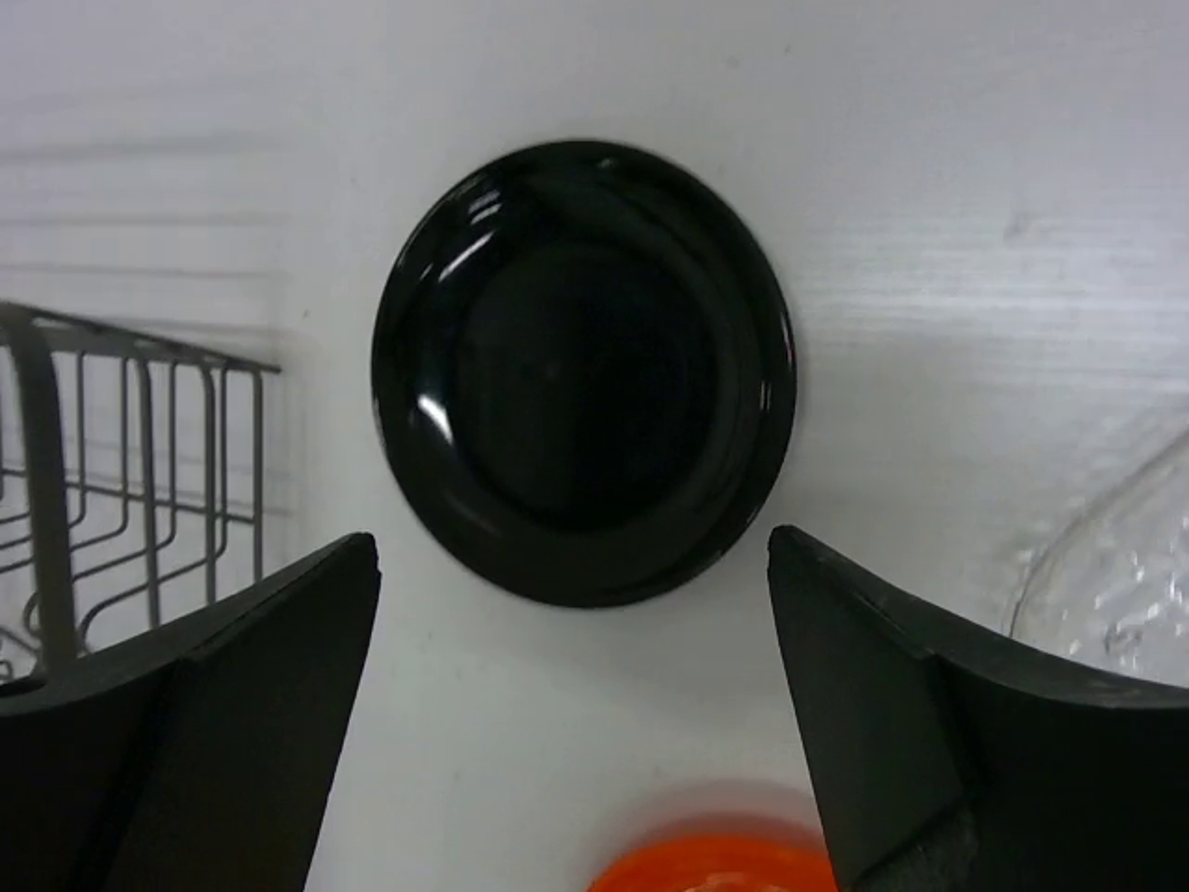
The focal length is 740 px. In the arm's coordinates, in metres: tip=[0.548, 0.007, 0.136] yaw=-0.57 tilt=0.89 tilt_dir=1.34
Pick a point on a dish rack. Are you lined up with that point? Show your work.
Dish rack: pixel (130, 428)
Spot straight below the gripper: (695, 497)
Offset right in the picture ≈ -0.284 m
Offset up in the picture ≈ 0.024 m
Picture right, in the arm's axes = (cos(yaw), sin(yaw)) = (cos(-0.57), sin(-0.57)) = (0.842, -0.540)
Picture up, in the arm's axes = (-sin(yaw), cos(yaw)) = (0.540, 0.842)
Move = offset right × picture right + offset up × picture up = -0.284 × (0.842, -0.540) + 0.024 × (0.540, 0.842) = (-0.226, 0.174) m
Goal = tip + move = (0.548, 0.007) + (-0.226, 0.174) = (0.322, 0.181) m
Length of the move = √((-0.226)² + 0.174²) = 0.285 m
Lined up (within 0.02 m)? 0.285 ≥ 0.02, so no
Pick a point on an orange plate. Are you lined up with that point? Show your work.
Orange plate: pixel (695, 863)
Spot straight below the gripper: (695, 497)
Offset right in the picture ≈ -0.002 m
Offset up in the picture ≈ -0.126 m
Picture right, in the arm's axes = (cos(yaw), sin(yaw)) = (cos(-0.57), sin(-0.57)) = (0.842, -0.540)
Picture up, in the arm's axes = (-sin(yaw), cos(yaw)) = (0.540, 0.842)
Move = offset right × picture right + offset up × picture up = -0.002 × (0.842, -0.540) + (-0.126) × (0.540, 0.842) = (-0.070, -0.105) m
Goal = tip + move = (0.548, 0.007) + (-0.070, -0.105) = (0.478, -0.098) m
Length of the move = √((-0.070)² + (-0.105)²) = 0.126 m
Lined up (within 0.02 m)? 0.126 ≥ 0.02, so no
